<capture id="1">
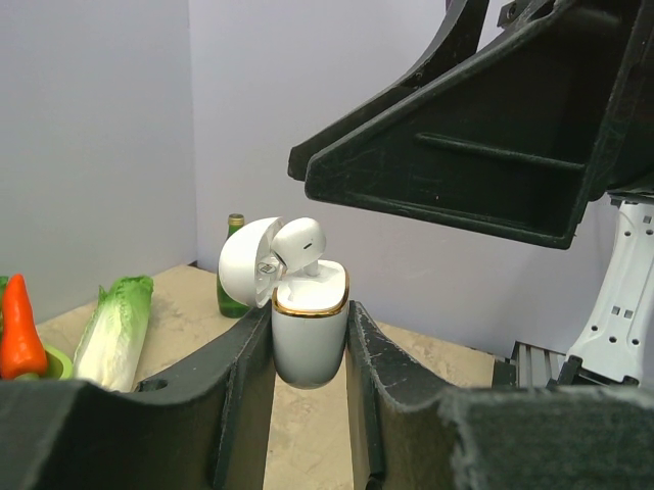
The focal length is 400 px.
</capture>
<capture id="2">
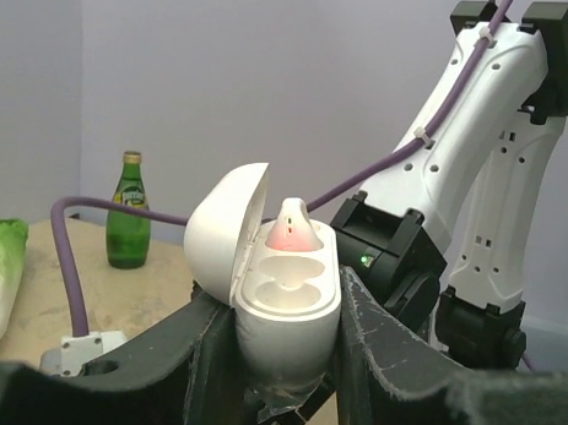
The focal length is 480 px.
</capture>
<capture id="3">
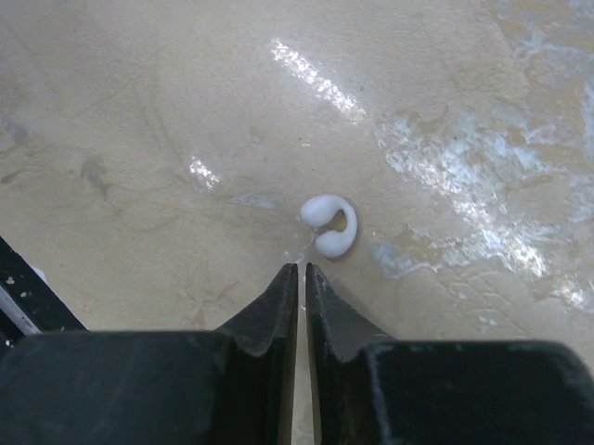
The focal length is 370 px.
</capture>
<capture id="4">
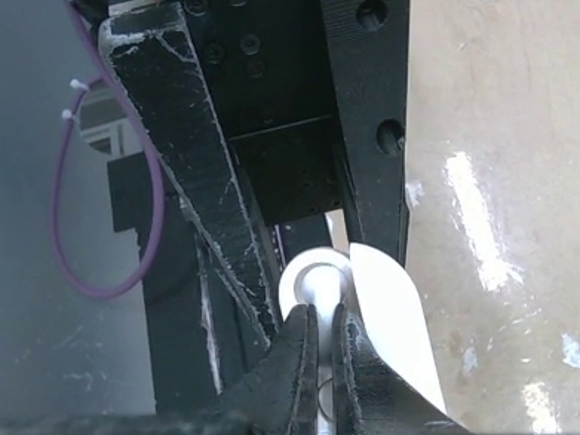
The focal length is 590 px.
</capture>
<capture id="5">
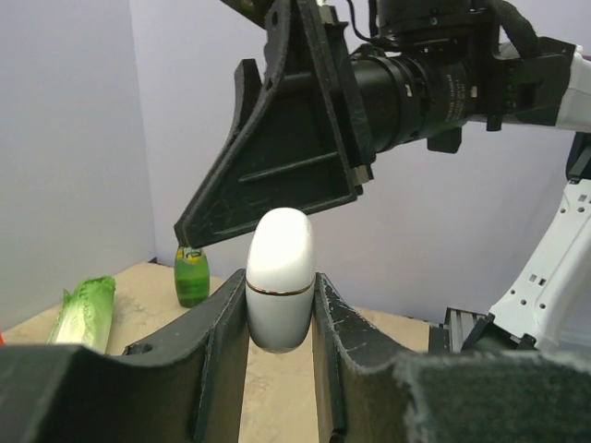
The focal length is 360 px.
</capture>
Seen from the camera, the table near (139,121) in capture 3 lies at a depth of 19 cm.
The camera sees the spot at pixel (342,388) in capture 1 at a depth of 57 cm.
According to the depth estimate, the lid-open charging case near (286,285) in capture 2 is 11 cm from the camera.
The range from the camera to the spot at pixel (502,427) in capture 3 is 3 cm.
